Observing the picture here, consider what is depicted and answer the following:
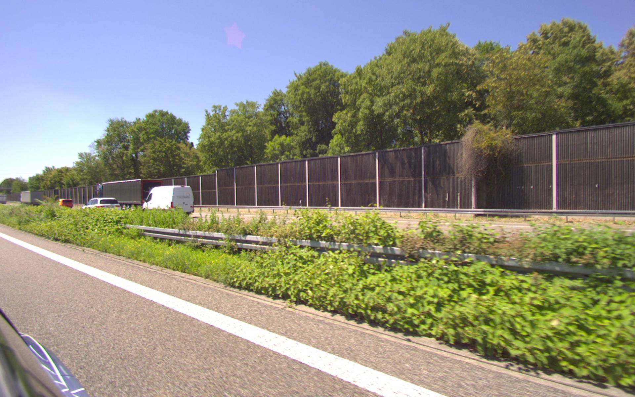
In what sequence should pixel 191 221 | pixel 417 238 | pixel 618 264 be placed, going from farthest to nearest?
pixel 191 221
pixel 417 238
pixel 618 264

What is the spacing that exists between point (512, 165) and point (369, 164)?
10.6m

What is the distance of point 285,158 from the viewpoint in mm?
38283

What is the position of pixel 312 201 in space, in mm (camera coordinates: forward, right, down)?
(32866, -61, 433)

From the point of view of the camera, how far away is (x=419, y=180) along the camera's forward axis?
84.3 ft

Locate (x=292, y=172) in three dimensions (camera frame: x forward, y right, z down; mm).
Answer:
(34508, -2119, -2564)

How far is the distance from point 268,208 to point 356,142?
35.9 feet

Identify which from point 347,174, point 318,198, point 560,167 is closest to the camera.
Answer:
point 560,167

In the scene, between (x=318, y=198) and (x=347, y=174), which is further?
(x=318, y=198)

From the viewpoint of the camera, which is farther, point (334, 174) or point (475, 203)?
point (334, 174)

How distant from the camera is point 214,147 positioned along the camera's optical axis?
149ft

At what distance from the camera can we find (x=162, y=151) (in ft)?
171

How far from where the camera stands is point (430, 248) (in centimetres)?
469

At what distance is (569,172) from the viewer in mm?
19987

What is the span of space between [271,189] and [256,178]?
2777 millimetres

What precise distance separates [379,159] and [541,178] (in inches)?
449

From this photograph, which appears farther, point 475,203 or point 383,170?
point 383,170

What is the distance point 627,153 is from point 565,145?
2.82 m

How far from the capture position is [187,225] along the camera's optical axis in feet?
31.3

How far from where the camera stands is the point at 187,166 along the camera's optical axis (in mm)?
53107

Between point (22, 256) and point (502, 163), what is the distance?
24846mm

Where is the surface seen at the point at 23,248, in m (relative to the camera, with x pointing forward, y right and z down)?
(10.85, -9.50, 1.63)

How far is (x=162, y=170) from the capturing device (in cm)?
5608
